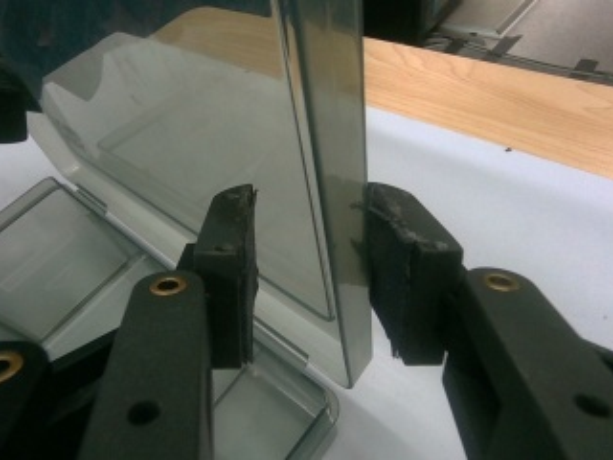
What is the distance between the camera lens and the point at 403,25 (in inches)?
50.13

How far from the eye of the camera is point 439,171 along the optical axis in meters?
0.23

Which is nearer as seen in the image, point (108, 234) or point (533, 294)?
point (533, 294)

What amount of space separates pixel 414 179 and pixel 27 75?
19.8 cm

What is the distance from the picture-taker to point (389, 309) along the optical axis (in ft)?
0.29

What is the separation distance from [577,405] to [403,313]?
0.03 meters

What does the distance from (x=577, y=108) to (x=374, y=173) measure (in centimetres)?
14.4

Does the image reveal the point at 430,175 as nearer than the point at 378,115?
Yes

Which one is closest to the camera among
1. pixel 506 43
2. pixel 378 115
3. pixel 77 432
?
pixel 77 432

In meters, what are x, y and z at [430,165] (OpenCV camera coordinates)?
(0.067, -0.035, 0.233)

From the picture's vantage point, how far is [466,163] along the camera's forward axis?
0.23 metres

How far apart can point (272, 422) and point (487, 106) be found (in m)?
0.24

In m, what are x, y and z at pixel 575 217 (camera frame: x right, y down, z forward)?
(0.123, -0.006, 0.199)

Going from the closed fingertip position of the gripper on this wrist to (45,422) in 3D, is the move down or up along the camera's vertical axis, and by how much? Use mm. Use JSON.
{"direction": "down", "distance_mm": 20}

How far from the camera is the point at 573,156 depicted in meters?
0.25

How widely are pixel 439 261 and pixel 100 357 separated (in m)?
0.06

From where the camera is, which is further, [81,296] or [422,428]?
[81,296]

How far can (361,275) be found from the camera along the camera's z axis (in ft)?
0.33

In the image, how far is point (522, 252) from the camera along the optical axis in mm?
192

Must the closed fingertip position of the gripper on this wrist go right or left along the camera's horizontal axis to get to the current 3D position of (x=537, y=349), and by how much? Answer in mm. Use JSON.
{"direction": "right", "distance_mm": 31}

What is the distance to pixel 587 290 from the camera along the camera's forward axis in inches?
6.97

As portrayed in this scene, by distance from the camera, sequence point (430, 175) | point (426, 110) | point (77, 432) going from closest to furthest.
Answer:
point (77, 432) → point (430, 175) → point (426, 110)

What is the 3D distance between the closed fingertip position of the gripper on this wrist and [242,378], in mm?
90

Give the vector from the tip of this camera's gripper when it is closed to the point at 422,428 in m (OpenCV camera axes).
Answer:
(0.041, 0.067, 0.043)

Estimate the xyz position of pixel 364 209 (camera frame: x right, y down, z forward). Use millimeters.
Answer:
(12, -4, 91)

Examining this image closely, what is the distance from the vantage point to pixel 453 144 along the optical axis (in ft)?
0.79

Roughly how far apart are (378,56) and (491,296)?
31.8 centimetres
